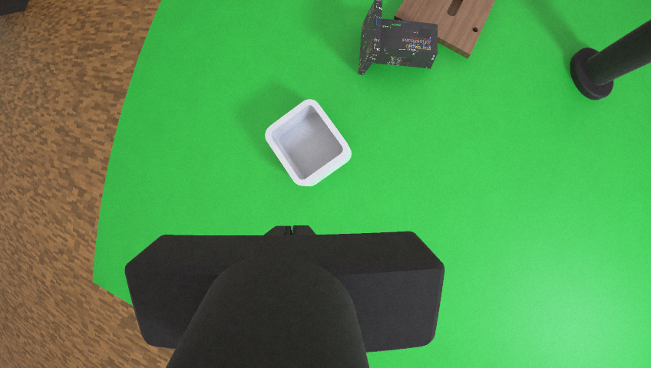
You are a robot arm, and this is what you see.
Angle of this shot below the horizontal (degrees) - 82°
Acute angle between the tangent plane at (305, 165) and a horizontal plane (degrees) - 0°
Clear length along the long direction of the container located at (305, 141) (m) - 0.080 m
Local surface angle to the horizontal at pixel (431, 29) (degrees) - 0°
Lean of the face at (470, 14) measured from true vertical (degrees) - 90°
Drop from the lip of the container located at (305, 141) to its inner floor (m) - 0.042 m
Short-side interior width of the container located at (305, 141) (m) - 0.070 m
